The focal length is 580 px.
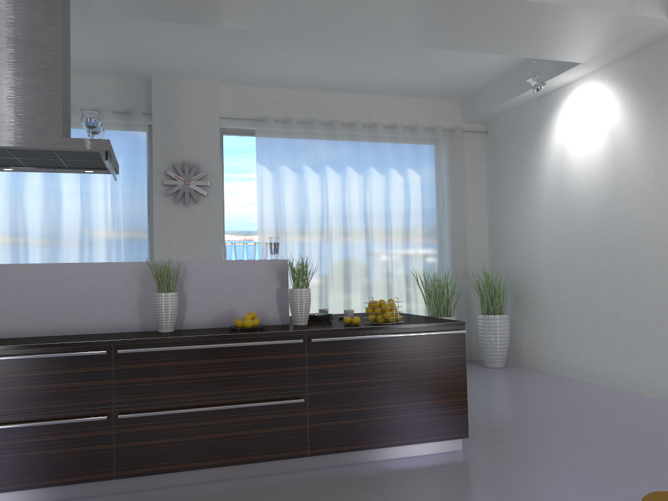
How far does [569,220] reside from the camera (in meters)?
6.32

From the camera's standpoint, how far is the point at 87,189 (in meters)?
6.40

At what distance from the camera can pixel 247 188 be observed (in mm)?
7104

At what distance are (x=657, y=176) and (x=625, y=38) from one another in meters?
1.25

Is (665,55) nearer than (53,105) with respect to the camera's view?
No

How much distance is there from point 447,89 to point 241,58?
2712mm

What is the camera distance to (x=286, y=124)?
708cm

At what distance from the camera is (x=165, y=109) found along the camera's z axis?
21.6 feet

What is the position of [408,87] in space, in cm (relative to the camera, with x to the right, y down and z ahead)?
(93, -203, 720)

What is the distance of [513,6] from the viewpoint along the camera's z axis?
4424 millimetres

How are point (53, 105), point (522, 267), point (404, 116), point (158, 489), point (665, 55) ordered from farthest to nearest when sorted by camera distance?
1. point (404, 116)
2. point (522, 267)
3. point (665, 55)
4. point (53, 105)
5. point (158, 489)

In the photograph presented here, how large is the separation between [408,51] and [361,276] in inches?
107

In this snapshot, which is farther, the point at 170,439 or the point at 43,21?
the point at 43,21

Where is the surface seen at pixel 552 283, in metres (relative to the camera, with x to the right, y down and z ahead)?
(2.49, 0.38, 6.59)

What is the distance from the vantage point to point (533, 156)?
22.6ft

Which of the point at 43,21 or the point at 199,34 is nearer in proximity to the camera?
the point at 43,21

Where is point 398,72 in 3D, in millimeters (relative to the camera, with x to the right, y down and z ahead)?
(739, -2053, 6656)

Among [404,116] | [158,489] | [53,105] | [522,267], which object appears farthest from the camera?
[404,116]

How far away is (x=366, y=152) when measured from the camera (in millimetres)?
7391

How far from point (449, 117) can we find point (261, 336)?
17.5 ft

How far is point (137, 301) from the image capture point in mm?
3700

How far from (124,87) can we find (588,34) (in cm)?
488

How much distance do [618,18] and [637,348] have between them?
295 centimetres
